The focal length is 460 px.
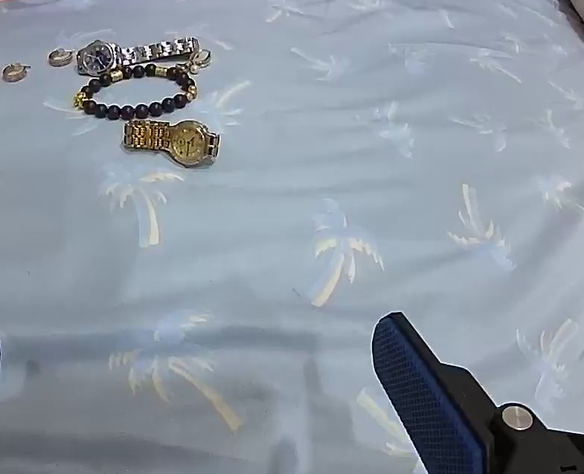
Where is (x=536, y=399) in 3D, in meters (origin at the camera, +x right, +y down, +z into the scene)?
(0.116, 0.075, 0.183)

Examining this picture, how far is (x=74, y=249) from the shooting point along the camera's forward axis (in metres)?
0.186

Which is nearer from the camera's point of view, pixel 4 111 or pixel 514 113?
pixel 4 111

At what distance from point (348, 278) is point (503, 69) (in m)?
0.294

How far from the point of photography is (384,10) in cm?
38.2

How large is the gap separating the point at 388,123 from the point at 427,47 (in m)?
0.136

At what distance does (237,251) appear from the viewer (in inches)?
8.00

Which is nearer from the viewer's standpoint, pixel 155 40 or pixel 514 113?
pixel 155 40

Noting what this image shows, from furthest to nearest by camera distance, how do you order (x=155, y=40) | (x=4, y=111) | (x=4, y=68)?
(x=155, y=40), (x=4, y=68), (x=4, y=111)

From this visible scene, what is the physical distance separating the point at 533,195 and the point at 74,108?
0.952ft

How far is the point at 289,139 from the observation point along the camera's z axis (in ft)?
0.840

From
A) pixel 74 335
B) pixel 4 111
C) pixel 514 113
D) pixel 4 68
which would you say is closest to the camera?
pixel 74 335

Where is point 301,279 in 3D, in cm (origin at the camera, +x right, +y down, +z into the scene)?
(0.4, 1.8, 20.0)

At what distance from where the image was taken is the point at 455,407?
8.2cm

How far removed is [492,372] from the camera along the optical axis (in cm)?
18.8

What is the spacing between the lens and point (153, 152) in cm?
23.1

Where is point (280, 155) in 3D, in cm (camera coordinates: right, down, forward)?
(-0.6, -4.4, 24.7)

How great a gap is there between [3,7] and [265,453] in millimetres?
404

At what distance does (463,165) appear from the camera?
27.2cm

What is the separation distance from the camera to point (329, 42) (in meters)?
0.339

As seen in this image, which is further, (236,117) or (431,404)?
(236,117)

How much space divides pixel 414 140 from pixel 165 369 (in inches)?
7.86

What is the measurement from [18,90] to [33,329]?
6.84 inches
